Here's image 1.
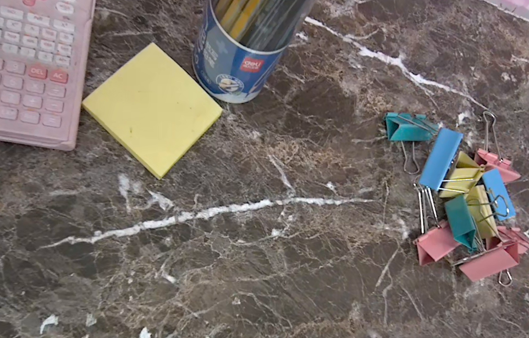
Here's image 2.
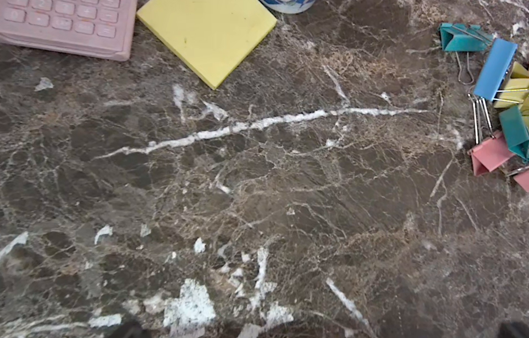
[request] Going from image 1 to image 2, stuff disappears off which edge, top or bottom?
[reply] top
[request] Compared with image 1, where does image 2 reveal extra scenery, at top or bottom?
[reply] bottom
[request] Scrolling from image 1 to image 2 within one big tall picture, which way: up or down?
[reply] down
